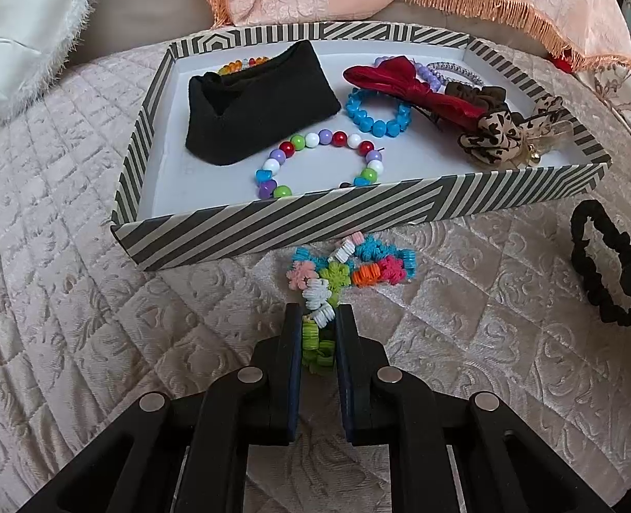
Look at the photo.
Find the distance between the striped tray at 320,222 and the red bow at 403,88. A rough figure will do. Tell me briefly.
Straight line: 13 cm.
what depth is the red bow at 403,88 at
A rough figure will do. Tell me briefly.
It's 19 cm away.
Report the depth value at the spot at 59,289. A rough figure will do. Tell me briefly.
13 cm or so.
